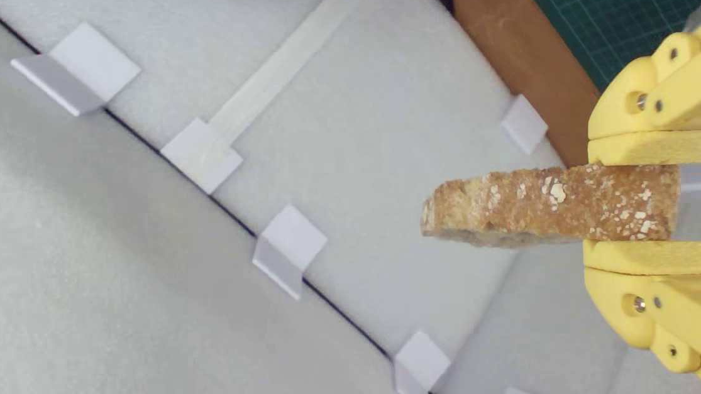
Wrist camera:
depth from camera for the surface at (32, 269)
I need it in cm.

35.4

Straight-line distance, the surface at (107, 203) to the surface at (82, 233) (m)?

0.045

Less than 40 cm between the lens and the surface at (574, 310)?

nope

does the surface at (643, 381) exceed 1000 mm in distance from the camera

nope

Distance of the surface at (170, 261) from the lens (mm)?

457

